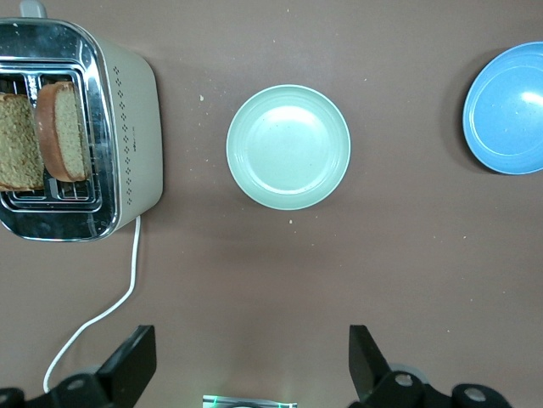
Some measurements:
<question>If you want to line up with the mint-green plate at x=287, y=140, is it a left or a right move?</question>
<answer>The mint-green plate at x=287, y=140? right.</answer>
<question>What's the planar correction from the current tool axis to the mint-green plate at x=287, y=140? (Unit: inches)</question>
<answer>Go 1.2 inches right and 5.5 inches up.</answer>
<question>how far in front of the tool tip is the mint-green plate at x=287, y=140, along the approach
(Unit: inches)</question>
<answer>15.4 inches.</answer>
